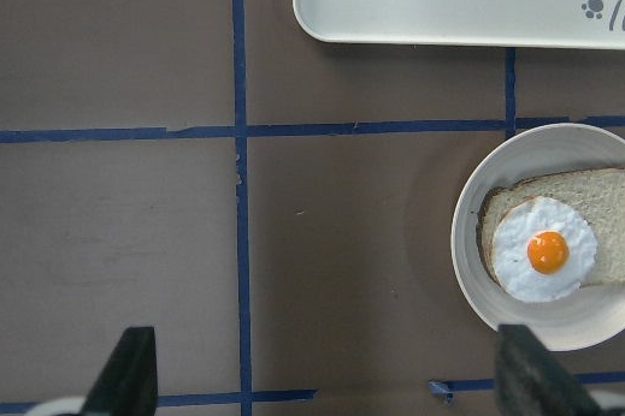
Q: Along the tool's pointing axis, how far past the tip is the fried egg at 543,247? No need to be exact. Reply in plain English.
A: In the pointing direction, the distance still to close between the jaws and the fried egg at 543,247 is 12 in.
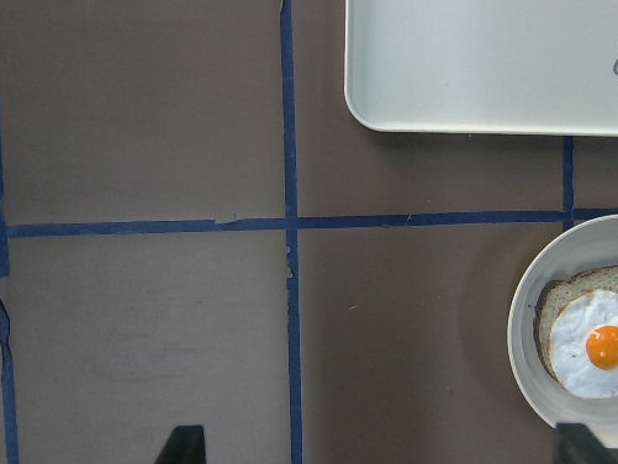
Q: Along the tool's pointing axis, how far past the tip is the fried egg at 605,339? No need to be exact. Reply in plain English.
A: In the pointing direction, the distance still to close between the jaws and the fried egg at 605,339 is 12 in.
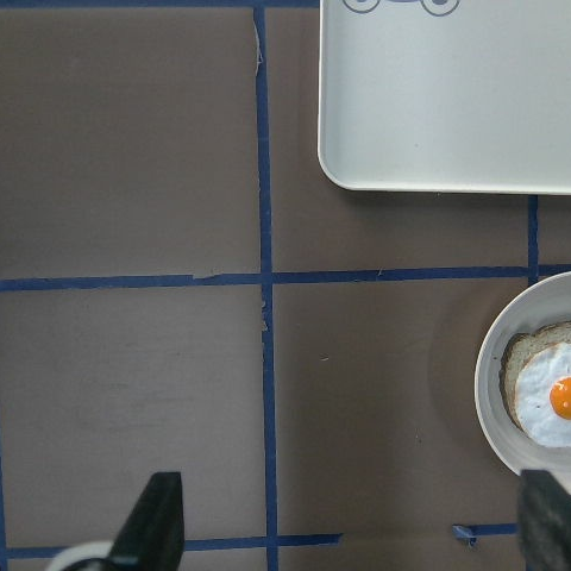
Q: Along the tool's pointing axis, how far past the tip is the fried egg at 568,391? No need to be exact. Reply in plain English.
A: In the pointing direction, the distance still to close between the jaws and the fried egg at 568,391 is 12 in.
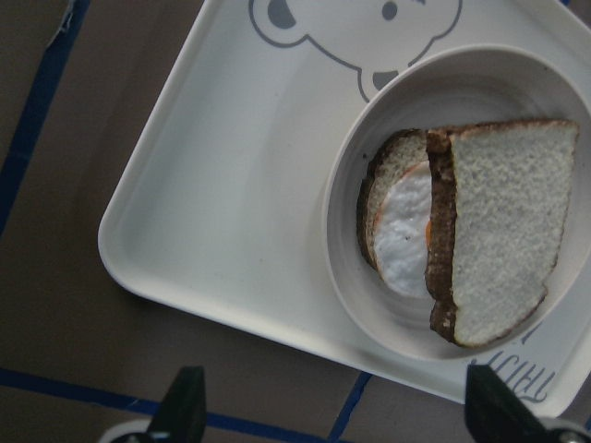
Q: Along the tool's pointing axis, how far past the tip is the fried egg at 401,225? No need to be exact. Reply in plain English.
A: In the pointing direction, the distance still to close between the jaws and the fried egg at 401,225 is 4 in.
